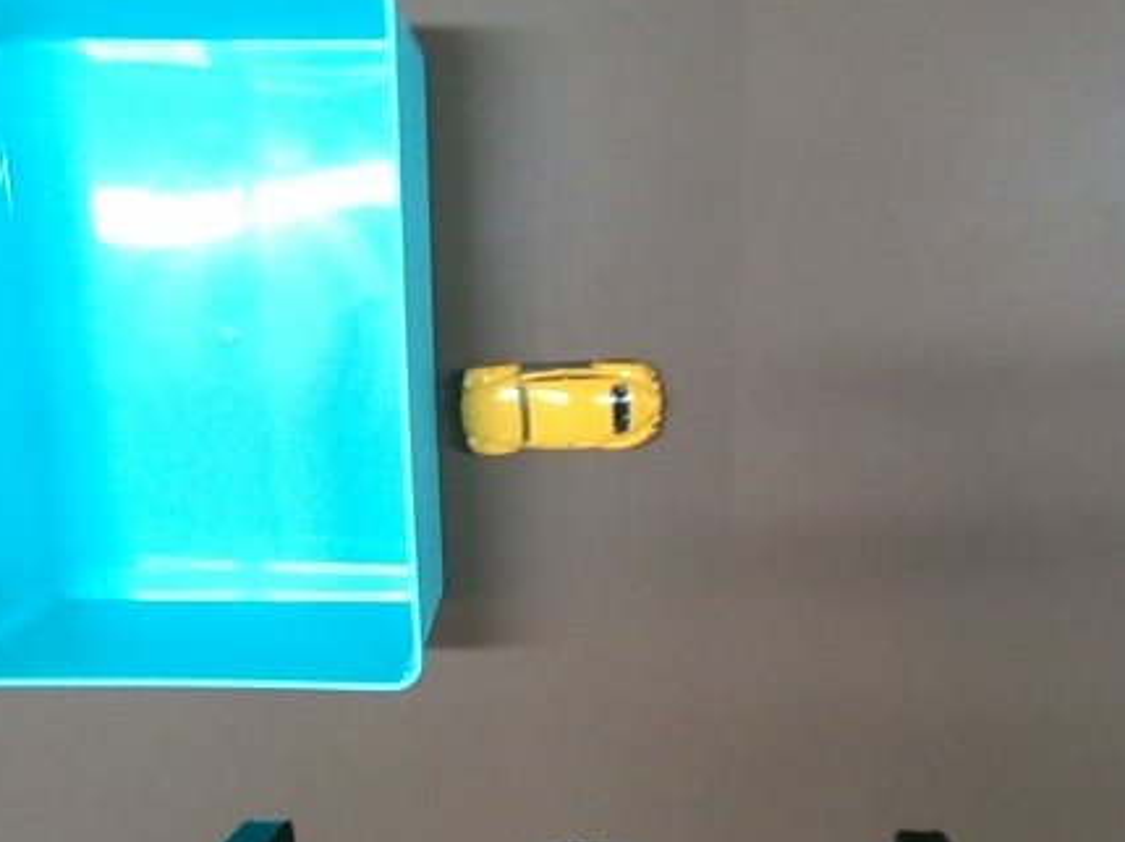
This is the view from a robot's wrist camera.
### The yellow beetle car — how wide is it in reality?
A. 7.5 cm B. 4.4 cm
B

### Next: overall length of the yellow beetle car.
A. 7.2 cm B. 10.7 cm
B

